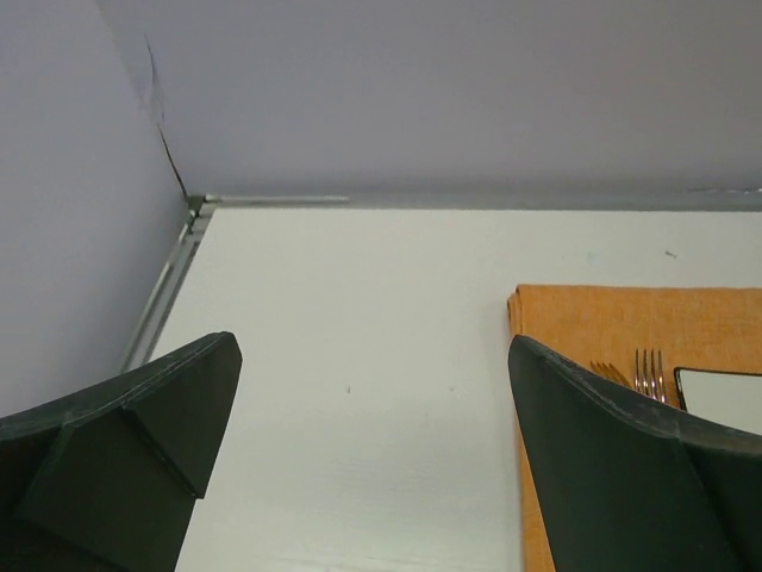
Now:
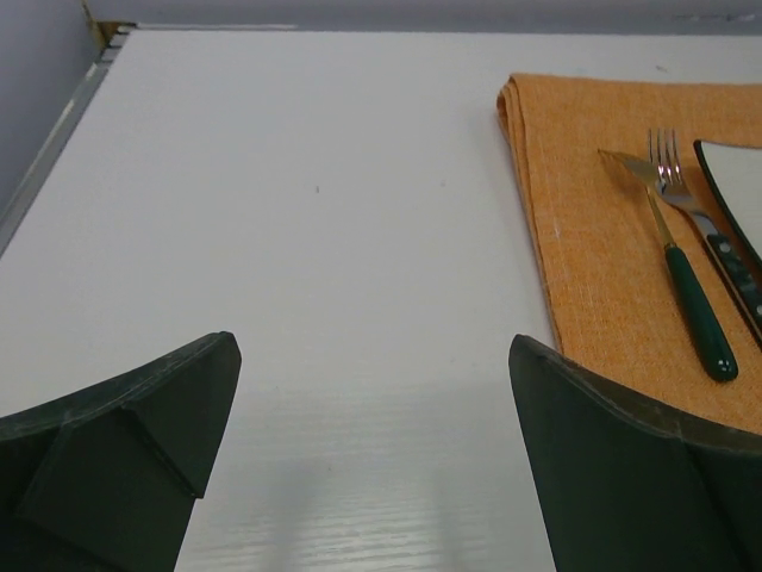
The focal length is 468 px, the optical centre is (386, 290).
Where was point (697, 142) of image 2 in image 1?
[676, 369]
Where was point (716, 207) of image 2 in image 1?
hidden
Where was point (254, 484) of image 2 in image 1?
out of view
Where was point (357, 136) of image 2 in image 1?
[385, 331]
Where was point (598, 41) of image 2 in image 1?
[614, 219]
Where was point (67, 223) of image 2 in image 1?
hidden
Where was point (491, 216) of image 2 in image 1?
[486, 426]
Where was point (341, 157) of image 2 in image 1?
[369, 354]
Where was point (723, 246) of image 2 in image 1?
hidden
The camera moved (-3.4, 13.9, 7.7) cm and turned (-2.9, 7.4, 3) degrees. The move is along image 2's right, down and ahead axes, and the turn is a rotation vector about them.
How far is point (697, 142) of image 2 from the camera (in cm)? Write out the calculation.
Same point in image 1: (676, 369)
Lens distortion: small
With the camera's turn undone = (676, 369) rotated by (2.9, -7.4, -3) degrees = (599, 328)
Parallax in y = 328 - 142 = 186 px
Pixels from centre = 328 - 290 = 38 px
Depth = (focal length * move down - pixels from centre * move ahead) / parallax = (468 * 13.9 - 38 * 7.7) / 186 = (6505.2 - 292.6) / 186 = 6212.6 / 186 = 33.4 cm
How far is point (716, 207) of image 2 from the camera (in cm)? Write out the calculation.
Same point in image 1: hidden, so can't triangulate
Depth by eye ≈ 31.9 cm
